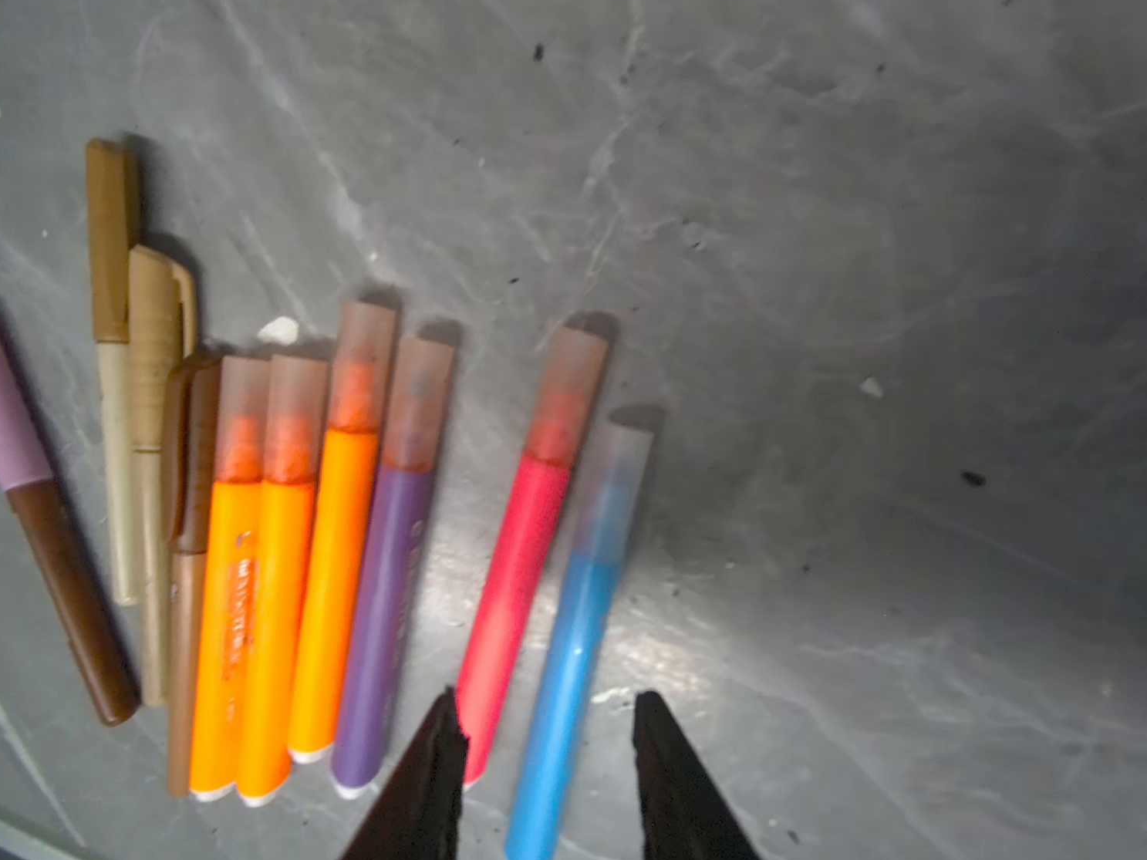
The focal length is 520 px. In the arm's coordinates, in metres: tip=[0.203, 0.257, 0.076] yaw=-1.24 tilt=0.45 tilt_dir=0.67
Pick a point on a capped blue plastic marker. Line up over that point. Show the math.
Capped blue plastic marker: at (558, 664)
Where the gripper would land: (567, 603)
Gap right in the picture ≈ -0.004 m
Gap up in the picture ≈ -0.017 m
Picture right, in the arm's axes = (cos(yaw), sin(yaw)) = (cos(-1.24), sin(-1.24)) = (0.325, -0.946)
Picture up, in the arm's axes = (-sin(yaw), cos(yaw)) = (0.946, 0.325)
Move = gap right × picture right + gap up × picture up = -0.004 × (0.325, -0.946) + (-0.017) × (0.946, 0.325) = (-0.017, -0.002) m
Goal = tip + move = (0.203, 0.257) + (-0.017, -0.002) = (0.186, 0.255) m
Length of the move = √((-0.017)² + (-0.002)²) = 0.017 m
Lined up before the move (within 0.02 m)? 0.017 < 0.02, so yes
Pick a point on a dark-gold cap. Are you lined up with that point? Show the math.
Dark-gold cap: at (109, 240)
Where the gripper would land: (567, 603)
Gap right in the picture ≈ -0.135 m
Gap up in the picture ≈ 0.099 m
Picture right, in the arm's axes = (cos(yaw), sin(yaw)) = (cos(-1.24), sin(-1.24)) = (0.325, -0.946)
Picture up, in the arm's axes = (-sin(yaw), cos(yaw)) = (0.946, 0.325)
Move = gap right × picture right + gap up × picture up = -0.135 × (0.325, -0.946) + 0.099 × (0.946, 0.325) = (0.050, 0.160) m
Goal = tip + move = (0.203, 0.257) + (0.050, 0.160) = (0.253, 0.417) m
Length of the move = √(0.050² + 0.160²) = 0.168 m
Lined up (within 0.02 m)? 0.168 ≥ 0.02, so no
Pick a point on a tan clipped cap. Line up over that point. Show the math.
Tan clipped cap: at (153, 352)
Where the gripper would land: (567, 603)
Gap right in the picture ≈ -0.126 m
Gap up in the picture ≈ 0.068 m
Picture right, in the arm's axes = (cos(yaw), sin(yaw)) = (cos(-1.24), sin(-1.24)) = (0.325, -0.946)
Picture up, in the arm's axes = (-sin(yaw), cos(yaw)) = (0.946, 0.325)
Move = gap right × picture right + gap up × picture up = -0.126 × (0.325, -0.946) + 0.068 × (0.946, 0.325) = (0.023, 0.141) m
Goal = tip + move = (0.203, 0.257) + (0.023, 0.141) = (0.226, 0.398) m
Length of the move = √(0.023² + 0.141²) = 0.143 m
Lined up before the move (within 0.02 m)? 0.143 ≥ 0.02, so no
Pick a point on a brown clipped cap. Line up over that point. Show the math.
Brown clipped cap: at (190, 448)
Where the gripper would land: (567, 603)
Gap right in the picture ≈ -0.114 m
Gap up in the picture ≈ 0.041 m
Picture right, in the arm's axes = (cos(yaw), sin(yaw)) = (cos(-1.24), sin(-1.24)) = (0.325, -0.946)
Picture up, in the arm's axes = (-sin(yaw), cos(yaw)) = (0.946, 0.325)
Move = gap right × picture right + gap up × picture up = -0.114 × (0.325, -0.946) + 0.041 × (0.946, 0.325) = (0.002, 0.121) m
Goal = tip + move = (0.203, 0.257) + (0.002, 0.121) = (0.205, 0.378) m
Length of the move = √(0.002² + 0.121²) = 0.121 m
Lined up before the move (within 0.02 m)? 0.121 ≥ 0.02, so no
